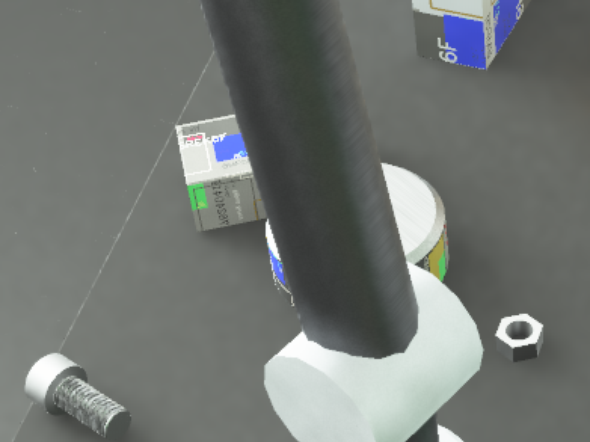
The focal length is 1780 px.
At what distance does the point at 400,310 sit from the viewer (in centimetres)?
64.0

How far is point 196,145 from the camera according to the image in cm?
89.6

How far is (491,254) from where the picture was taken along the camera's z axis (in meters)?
0.859

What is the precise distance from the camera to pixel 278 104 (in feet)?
1.903

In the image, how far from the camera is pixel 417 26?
0.968 m

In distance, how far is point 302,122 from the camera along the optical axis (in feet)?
1.917

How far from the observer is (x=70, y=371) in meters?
0.806

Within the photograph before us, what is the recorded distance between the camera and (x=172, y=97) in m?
2.295

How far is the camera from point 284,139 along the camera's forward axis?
0.588 metres
